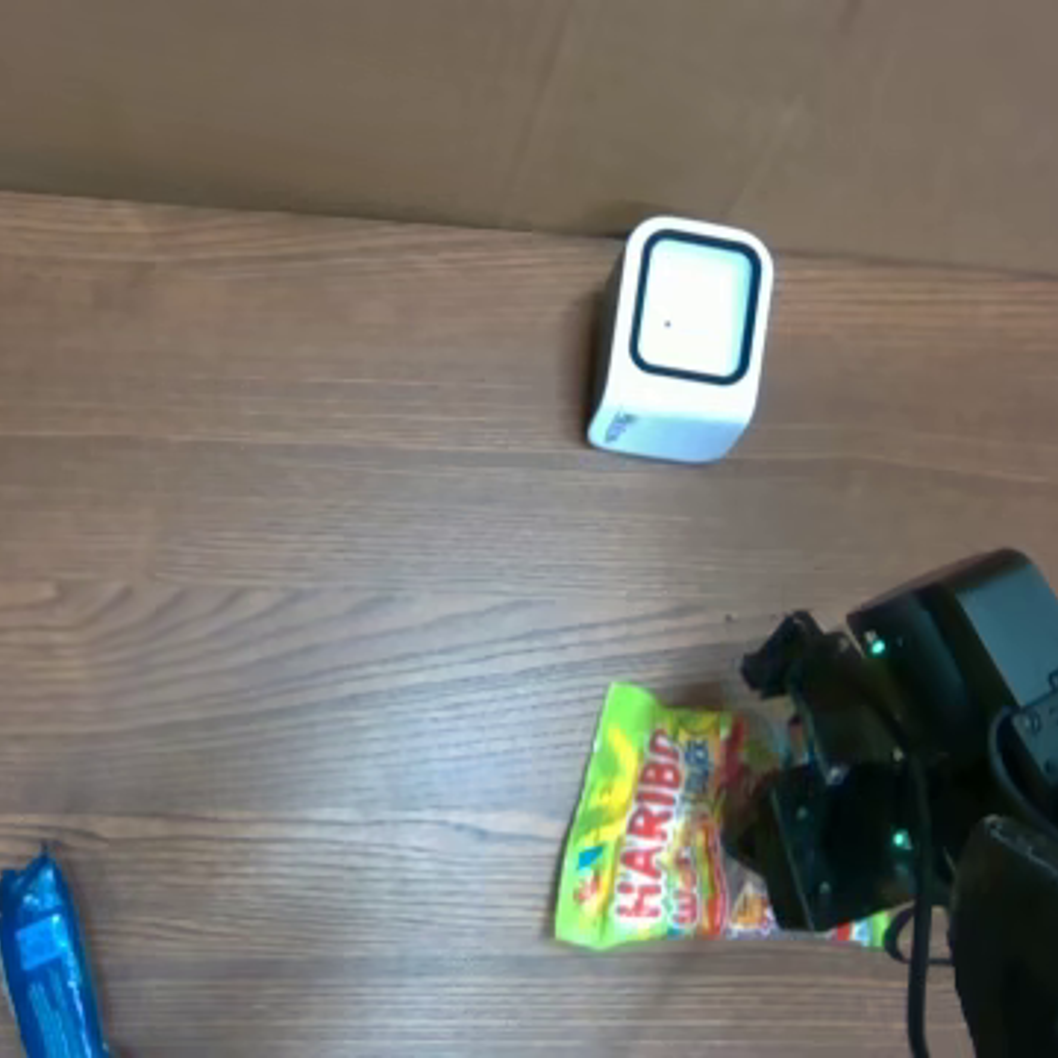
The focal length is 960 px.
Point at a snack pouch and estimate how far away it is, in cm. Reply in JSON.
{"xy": [650, 886], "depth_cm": 51.0}
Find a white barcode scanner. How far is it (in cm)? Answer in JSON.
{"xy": [695, 274], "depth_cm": 55.1}
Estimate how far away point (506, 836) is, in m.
0.516
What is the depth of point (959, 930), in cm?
8.8
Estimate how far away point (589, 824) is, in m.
0.521
